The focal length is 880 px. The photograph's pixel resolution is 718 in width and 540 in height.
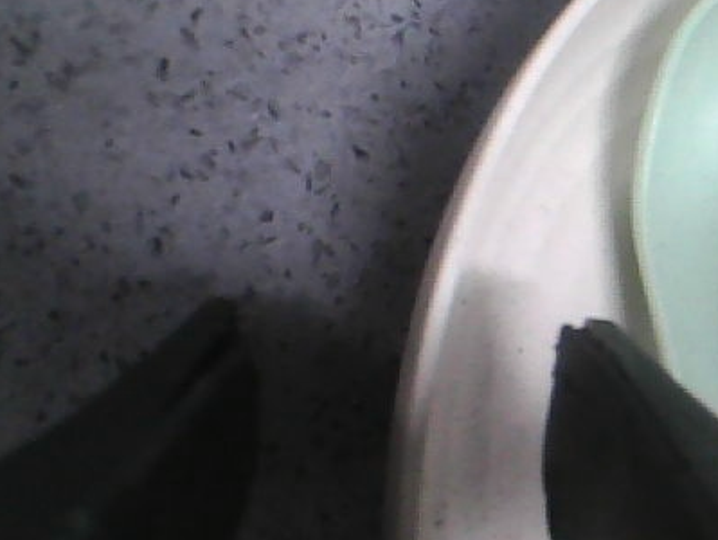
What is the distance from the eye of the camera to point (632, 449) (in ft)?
0.31

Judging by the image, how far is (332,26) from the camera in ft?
0.48

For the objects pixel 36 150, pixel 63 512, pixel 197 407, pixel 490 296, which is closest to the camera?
pixel 63 512

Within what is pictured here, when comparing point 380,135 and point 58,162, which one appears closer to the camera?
point 58,162

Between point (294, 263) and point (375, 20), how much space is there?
45 mm

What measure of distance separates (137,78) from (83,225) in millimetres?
23

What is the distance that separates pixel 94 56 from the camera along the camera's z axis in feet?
0.43

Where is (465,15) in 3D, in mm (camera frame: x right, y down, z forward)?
(20, -47, 159)

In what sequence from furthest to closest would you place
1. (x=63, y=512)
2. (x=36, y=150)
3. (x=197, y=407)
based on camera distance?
(x=36, y=150) → (x=197, y=407) → (x=63, y=512)

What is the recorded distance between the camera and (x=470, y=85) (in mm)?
159

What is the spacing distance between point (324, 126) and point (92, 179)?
0.123 ft

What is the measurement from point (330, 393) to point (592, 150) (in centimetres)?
6.4

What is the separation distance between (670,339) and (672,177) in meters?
0.03

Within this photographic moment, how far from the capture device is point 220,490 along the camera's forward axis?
10.9 cm

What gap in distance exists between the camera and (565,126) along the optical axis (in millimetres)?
152

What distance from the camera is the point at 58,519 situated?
7.4cm

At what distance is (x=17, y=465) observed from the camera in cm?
8.2

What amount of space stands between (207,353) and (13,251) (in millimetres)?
38

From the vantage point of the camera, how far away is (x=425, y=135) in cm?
15.4

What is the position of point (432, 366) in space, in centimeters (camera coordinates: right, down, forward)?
(1.0, 1.3, 11.8)

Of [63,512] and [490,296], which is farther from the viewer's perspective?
[490,296]

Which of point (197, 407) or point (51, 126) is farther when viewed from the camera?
point (51, 126)

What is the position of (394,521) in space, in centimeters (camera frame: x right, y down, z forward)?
(0.5, 3.3, 12.1)
